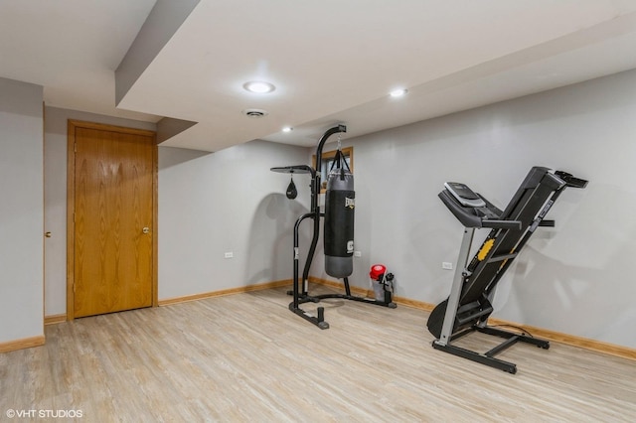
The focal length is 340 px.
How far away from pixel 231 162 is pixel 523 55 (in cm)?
402

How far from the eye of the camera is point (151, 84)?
244 centimetres

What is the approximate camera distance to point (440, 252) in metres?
4.32

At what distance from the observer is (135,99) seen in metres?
2.75

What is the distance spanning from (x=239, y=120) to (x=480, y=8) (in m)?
2.41

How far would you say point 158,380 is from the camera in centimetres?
256

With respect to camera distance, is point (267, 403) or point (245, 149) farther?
point (245, 149)

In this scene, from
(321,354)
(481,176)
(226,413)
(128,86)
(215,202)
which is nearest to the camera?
(226,413)

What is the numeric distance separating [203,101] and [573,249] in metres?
3.71

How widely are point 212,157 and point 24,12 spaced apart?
309cm

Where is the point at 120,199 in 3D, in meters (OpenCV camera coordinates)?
(-2.53, -0.16, 4.31)

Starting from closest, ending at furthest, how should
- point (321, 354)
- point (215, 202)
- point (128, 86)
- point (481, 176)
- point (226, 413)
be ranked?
point (226, 413) < point (128, 86) < point (321, 354) < point (481, 176) < point (215, 202)

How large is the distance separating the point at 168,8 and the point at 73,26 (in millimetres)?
901

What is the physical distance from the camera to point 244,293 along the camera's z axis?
5328 millimetres

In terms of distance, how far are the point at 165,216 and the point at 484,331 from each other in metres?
4.18

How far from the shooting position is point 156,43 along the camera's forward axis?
197cm

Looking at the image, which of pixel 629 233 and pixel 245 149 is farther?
pixel 245 149

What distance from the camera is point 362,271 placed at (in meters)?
5.35

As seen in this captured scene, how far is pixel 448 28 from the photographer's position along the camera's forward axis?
1.64 m

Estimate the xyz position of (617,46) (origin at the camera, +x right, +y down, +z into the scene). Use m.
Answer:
(2.22, -1.23, 2.50)

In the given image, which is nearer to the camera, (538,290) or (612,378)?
(612,378)

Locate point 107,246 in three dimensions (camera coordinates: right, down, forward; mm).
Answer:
(-2632, 442, 4215)

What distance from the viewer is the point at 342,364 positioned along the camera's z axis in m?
2.84
